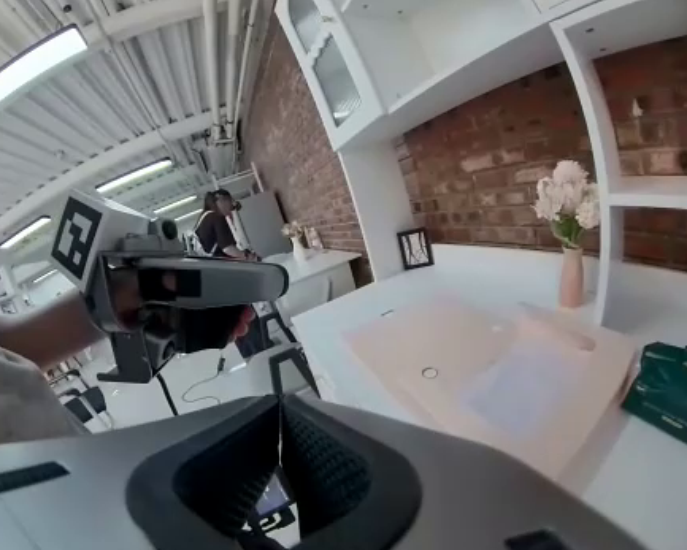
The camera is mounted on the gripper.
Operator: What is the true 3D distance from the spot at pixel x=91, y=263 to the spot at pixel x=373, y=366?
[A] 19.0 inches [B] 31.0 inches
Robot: A
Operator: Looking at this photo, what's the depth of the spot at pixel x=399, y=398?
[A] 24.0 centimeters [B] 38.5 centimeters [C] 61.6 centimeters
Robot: B
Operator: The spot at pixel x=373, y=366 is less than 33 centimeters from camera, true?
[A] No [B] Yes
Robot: A
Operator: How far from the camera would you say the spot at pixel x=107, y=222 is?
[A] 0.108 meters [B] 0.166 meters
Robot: A
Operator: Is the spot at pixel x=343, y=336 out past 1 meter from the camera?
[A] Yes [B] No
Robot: B
